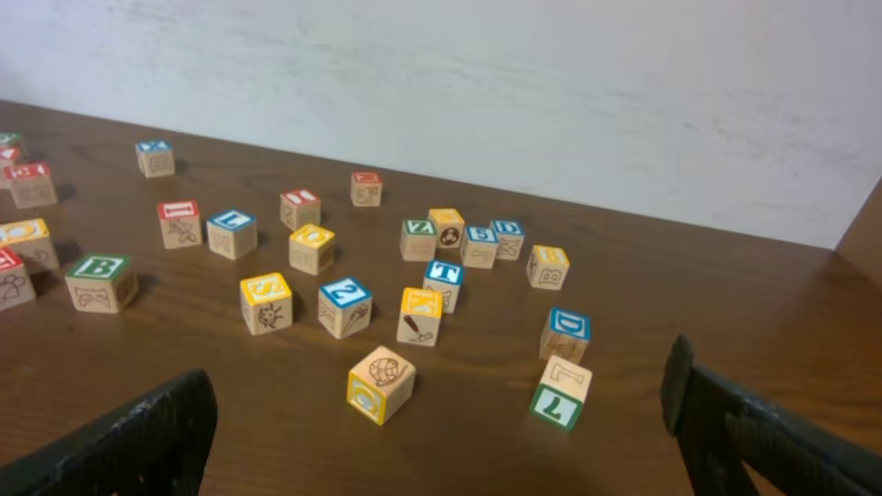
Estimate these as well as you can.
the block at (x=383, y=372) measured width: 37 mm
